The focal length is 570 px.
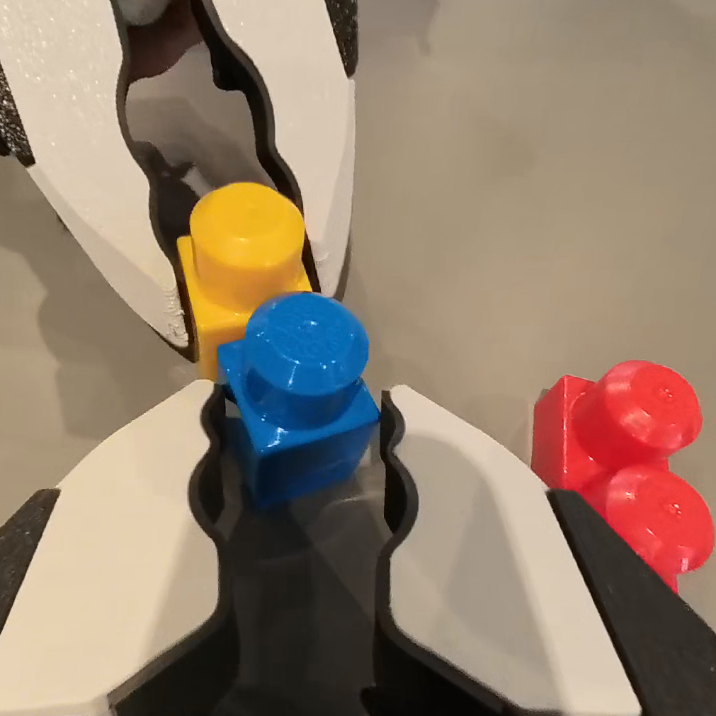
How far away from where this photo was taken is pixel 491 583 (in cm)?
7.4

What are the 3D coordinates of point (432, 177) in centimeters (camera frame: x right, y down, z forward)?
(2.9, -7.1, 24.8)

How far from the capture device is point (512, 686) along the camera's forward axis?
0.061 metres

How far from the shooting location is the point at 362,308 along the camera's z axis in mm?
202

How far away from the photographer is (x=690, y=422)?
152 millimetres

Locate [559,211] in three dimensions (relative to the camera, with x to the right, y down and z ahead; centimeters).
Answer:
(8.1, -5.7, 25.0)

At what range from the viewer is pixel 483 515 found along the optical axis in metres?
0.087

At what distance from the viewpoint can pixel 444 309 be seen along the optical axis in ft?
0.687

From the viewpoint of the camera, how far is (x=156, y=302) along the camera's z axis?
5.84 inches

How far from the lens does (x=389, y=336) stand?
0.197 meters

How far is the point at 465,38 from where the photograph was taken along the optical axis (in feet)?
1.015

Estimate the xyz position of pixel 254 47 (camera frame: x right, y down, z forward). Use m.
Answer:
(-0.025, -0.072, 0.144)
